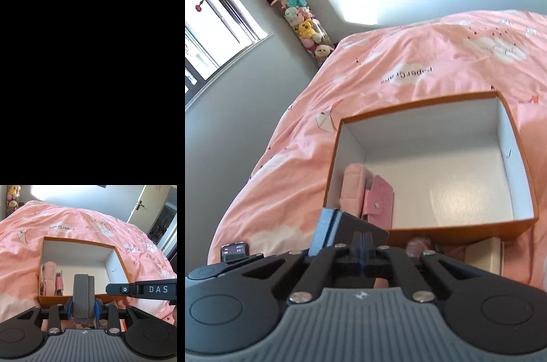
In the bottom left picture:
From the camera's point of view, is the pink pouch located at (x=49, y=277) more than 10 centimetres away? Yes.
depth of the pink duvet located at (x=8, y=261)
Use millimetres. 248 millimetres.
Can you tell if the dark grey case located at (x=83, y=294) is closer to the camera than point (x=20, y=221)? Yes.
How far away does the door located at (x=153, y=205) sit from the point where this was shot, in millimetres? 1605 millimetres.
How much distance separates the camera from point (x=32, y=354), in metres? 0.03 metres.
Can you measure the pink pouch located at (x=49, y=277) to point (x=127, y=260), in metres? 0.39 metres.
